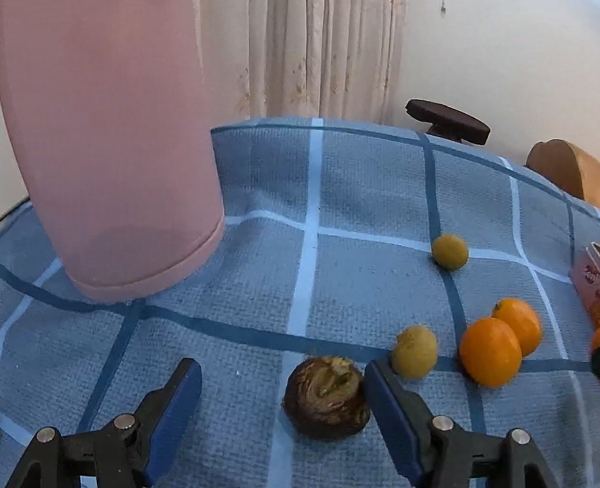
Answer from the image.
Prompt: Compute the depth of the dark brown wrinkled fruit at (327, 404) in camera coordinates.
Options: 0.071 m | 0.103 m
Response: 0.103 m

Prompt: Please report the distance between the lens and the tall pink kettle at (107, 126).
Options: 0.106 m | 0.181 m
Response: 0.106 m

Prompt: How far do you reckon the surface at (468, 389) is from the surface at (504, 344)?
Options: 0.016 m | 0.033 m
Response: 0.033 m

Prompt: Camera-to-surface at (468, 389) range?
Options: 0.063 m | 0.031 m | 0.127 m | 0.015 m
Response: 0.127 m

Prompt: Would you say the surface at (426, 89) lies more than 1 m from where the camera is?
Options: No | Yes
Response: Yes

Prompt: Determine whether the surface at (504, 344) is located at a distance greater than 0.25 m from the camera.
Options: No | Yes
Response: No

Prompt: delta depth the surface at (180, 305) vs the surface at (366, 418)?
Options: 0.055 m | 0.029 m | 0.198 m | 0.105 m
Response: 0.055 m

